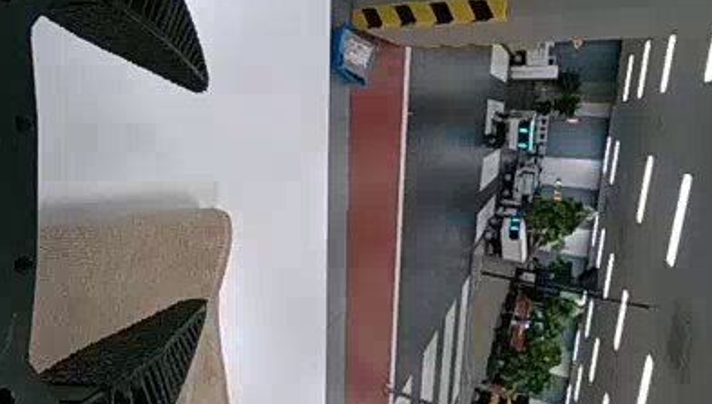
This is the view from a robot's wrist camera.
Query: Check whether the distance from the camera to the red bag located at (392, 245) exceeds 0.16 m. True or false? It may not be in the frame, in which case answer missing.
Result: missing
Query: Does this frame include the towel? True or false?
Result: true
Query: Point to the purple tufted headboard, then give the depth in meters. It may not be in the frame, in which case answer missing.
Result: missing
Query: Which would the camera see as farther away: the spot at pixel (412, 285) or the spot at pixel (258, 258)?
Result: the spot at pixel (412, 285)
